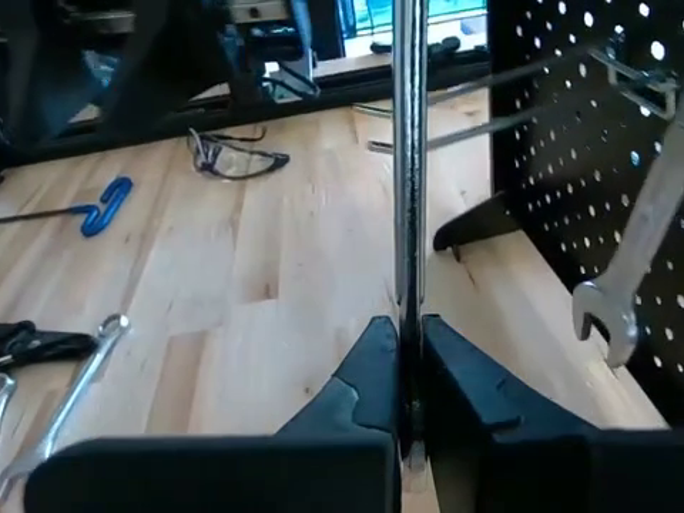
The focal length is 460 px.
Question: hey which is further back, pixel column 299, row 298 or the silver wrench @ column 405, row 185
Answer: pixel column 299, row 298

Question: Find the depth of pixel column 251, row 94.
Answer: ~625 millimeters

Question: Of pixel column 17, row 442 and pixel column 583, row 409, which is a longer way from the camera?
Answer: pixel column 17, row 442

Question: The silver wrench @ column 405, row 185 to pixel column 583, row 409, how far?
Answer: ~247 millimeters

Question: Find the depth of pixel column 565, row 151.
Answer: ~280 millimeters

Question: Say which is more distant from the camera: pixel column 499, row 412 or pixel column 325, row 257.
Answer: pixel column 325, row 257

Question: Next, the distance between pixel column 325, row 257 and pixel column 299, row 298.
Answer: ~50 millimeters

